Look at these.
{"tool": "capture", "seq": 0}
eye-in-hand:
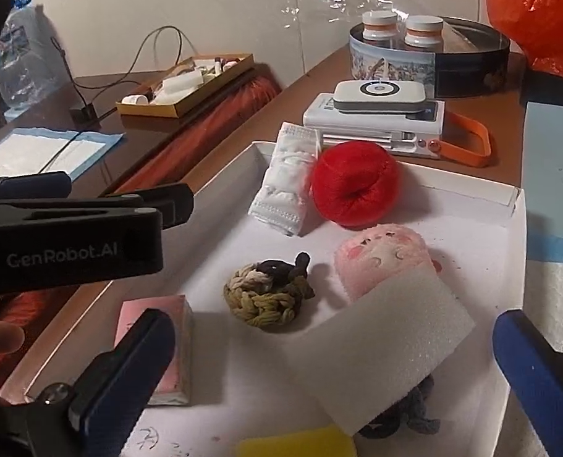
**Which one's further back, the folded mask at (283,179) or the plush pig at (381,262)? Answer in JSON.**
{"answer": "folded mask"}

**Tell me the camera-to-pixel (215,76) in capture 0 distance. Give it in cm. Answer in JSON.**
{"answer_cm": 79.8}

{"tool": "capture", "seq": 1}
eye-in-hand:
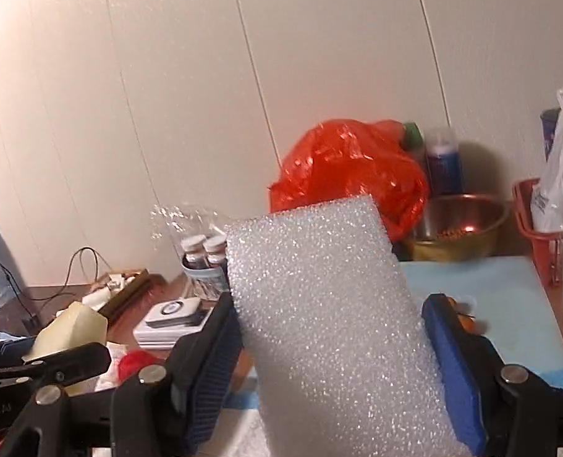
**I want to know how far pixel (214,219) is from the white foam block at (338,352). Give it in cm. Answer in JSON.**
{"answer_cm": 78.4}

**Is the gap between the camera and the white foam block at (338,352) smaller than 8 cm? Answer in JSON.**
{"answer": false}

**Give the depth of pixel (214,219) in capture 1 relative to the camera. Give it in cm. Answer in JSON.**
{"answer_cm": 87.6}

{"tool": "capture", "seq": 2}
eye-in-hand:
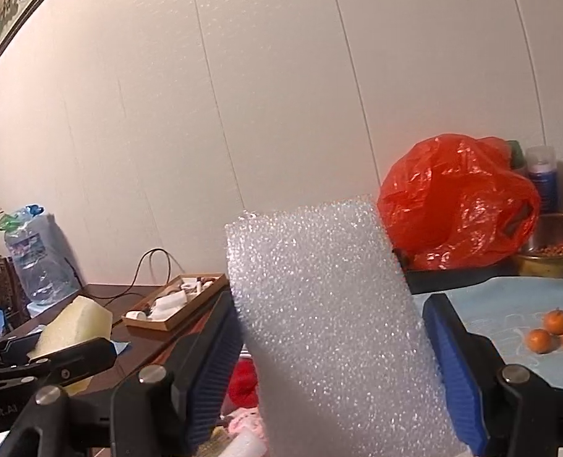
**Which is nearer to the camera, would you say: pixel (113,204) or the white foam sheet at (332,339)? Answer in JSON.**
{"answer": "white foam sheet at (332,339)"}

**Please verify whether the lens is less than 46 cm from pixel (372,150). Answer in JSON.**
{"answer": false}

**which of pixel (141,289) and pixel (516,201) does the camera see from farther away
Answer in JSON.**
{"answer": "pixel (141,289)"}

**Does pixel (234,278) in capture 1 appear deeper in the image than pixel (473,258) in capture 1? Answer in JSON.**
{"answer": false}

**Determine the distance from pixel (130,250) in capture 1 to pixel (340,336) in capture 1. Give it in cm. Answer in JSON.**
{"answer_cm": 116.7}

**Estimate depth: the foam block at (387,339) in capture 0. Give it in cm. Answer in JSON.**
{"answer_cm": 17.2}

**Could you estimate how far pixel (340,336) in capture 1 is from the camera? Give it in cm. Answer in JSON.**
{"answer_cm": 11.6}

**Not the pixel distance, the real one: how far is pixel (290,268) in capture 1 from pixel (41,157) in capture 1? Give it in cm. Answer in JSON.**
{"answer_cm": 138.9}

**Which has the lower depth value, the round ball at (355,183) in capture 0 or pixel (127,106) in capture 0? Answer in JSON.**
{"answer": "round ball at (355,183) in capture 0"}

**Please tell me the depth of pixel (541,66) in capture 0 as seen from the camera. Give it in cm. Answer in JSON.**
{"answer_cm": 40.8}

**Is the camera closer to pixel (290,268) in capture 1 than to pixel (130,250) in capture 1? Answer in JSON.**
{"answer": true}

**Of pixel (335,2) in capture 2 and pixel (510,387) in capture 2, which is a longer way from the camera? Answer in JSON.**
{"answer": "pixel (335,2) in capture 2"}

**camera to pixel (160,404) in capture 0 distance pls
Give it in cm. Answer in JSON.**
{"answer_cm": 21.9}

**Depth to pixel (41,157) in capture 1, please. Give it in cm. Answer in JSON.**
{"answer_cm": 117.3}

